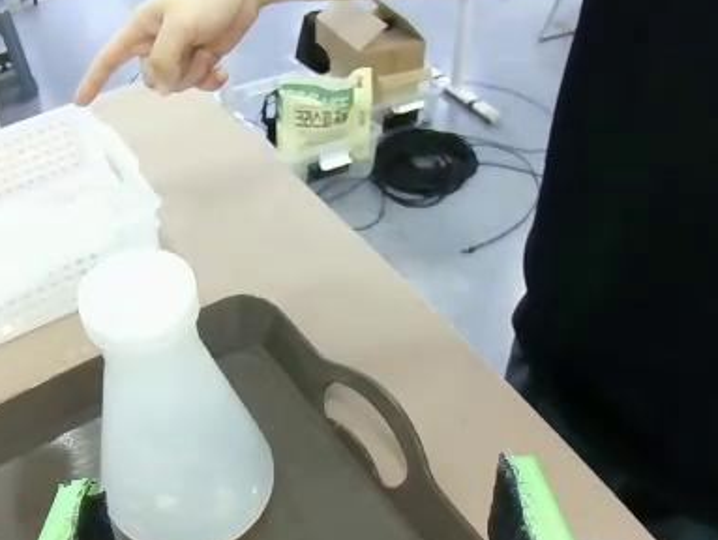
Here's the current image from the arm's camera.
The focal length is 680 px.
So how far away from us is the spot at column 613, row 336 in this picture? 45.9 cm
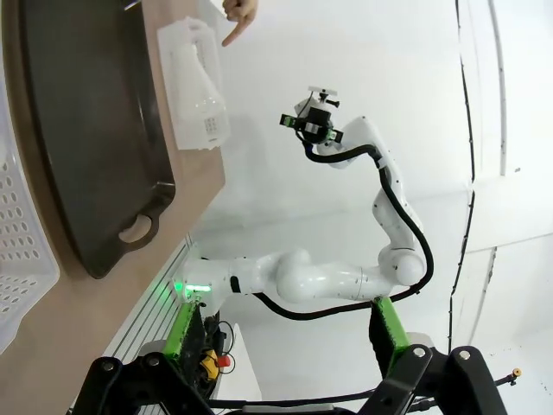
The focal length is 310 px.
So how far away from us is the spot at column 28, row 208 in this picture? 17.4 cm
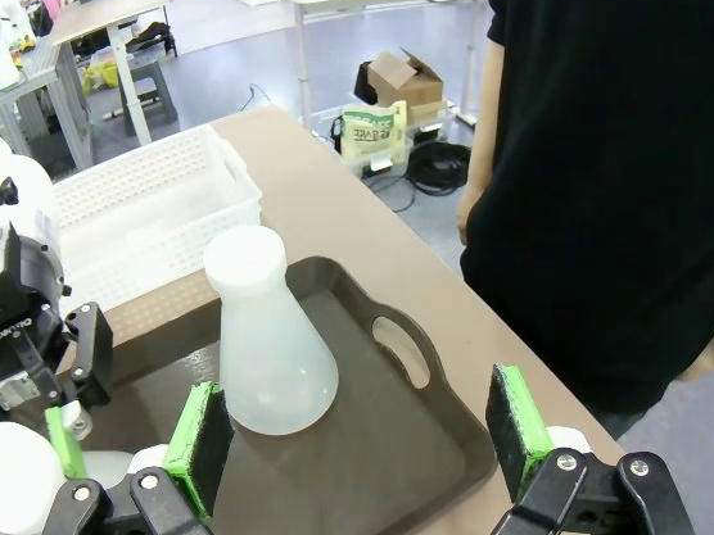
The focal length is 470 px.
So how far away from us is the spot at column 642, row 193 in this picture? 33.2 cm
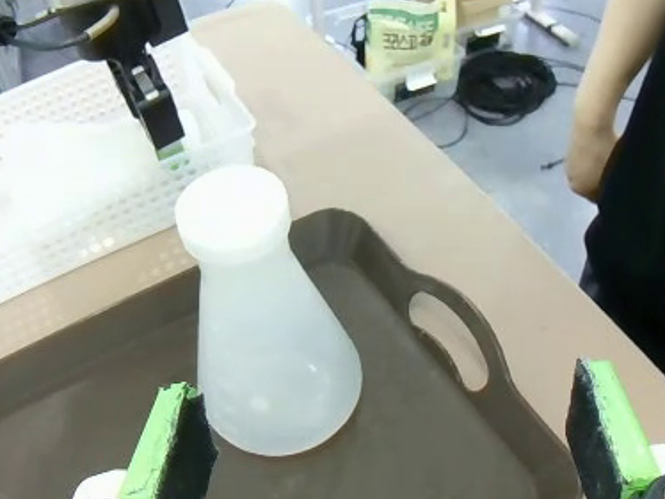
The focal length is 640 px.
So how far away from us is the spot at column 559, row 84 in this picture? 204.1 cm
